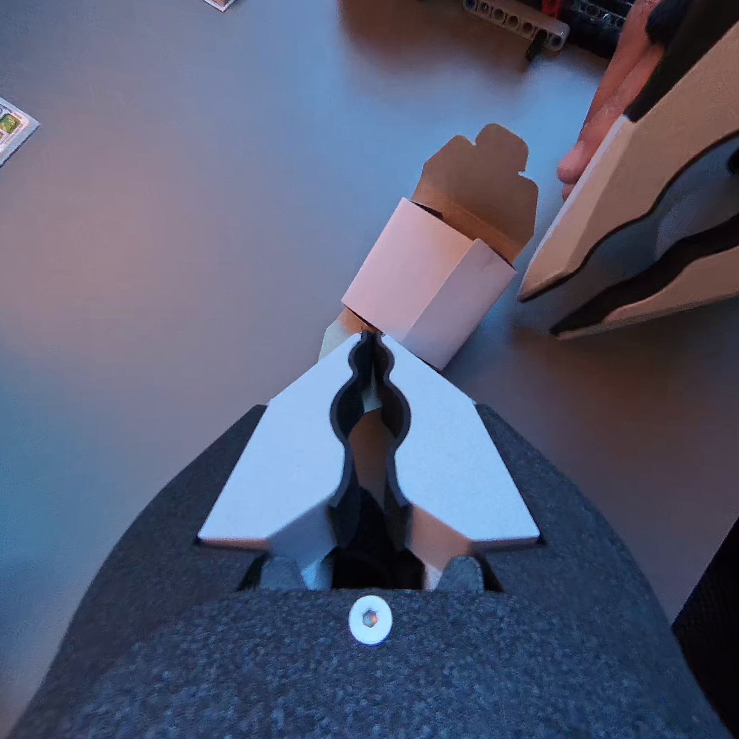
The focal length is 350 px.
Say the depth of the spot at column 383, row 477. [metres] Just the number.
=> 0.144
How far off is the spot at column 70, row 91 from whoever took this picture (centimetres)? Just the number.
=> 17.7
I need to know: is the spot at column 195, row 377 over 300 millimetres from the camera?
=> Nope.
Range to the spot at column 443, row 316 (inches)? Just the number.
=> 5.2
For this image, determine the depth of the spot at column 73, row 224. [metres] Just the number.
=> 0.165
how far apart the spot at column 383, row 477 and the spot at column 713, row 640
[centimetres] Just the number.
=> 19.1
